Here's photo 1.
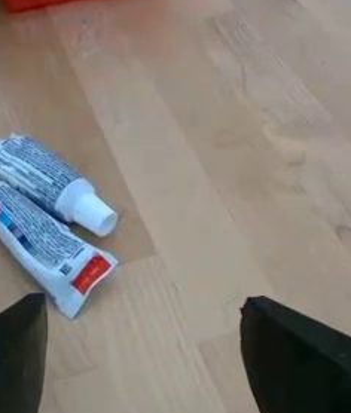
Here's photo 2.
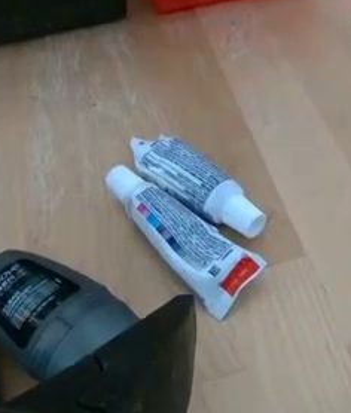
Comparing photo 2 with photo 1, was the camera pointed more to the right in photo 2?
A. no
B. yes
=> A
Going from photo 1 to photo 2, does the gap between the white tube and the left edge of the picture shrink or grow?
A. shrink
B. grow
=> B
